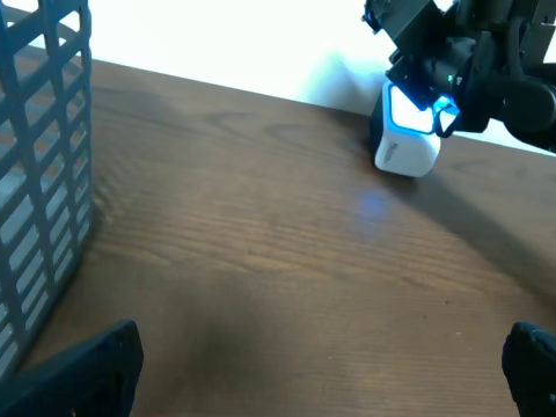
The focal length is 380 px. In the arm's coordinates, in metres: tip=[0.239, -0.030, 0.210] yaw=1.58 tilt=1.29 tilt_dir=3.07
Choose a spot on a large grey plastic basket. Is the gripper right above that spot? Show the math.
Large grey plastic basket: pixel (45, 221)
Spot straight below the gripper: below the picture
Gap right in the picture ≈ -0.135 m
Gap up in the picture ≈ 0.106 m
Picture right, in the arm's axes = (cos(yaw), sin(yaw)) = (cos(1.58), sin(1.58)) = (-0.009, 1.000)
Picture up, in the arm's axes = (-sin(yaw), cos(yaw)) = (-1.000, -0.009)
Move = gap right × picture right + gap up × picture up = -0.135 × (-0.009, 1.000) + 0.106 × (-1.000, -0.009) = (-0.105, -0.136) m
Goal = tip + move = (0.239, -0.030) + (-0.105, -0.136) = (0.134, -0.166) m
Distance to move = √((-0.105)² + (-0.136)²) = 0.172 m
Lined up (within 0.02 m)? 0.172 ≥ 0.02, so no
